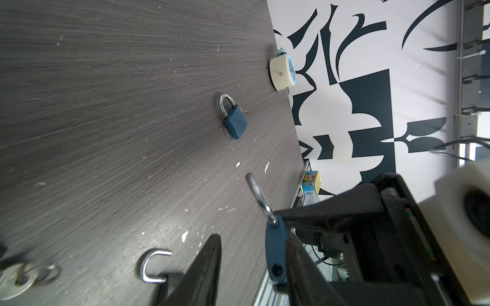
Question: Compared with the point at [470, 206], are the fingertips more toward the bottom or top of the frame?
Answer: The fingertips are closer to the bottom edge than the point at [470, 206].

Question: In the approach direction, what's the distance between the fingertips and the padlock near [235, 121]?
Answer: 21.3 cm along the approach axis.

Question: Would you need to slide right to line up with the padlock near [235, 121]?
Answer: No.

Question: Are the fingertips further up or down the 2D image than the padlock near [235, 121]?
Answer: The fingertips are further down in the 2D image.

